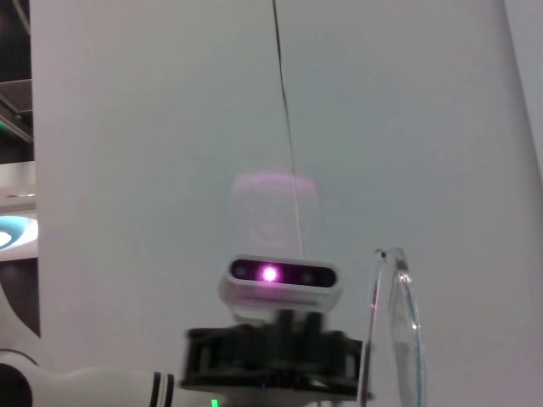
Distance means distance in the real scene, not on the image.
pixel (318, 142) to pixel (243, 244) straight line ... 206mm
depth of pixel (129, 75) ... 855mm
pixel (429, 109) depth estimate ... 846mm
camera range to pixel (318, 142) ... 837mm
pixel (303, 171) camera distance ... 831mm
pixel (130, 136) depth estimate ... 842mm
pixel (243, 244) distance from viewpoint ... 814mm
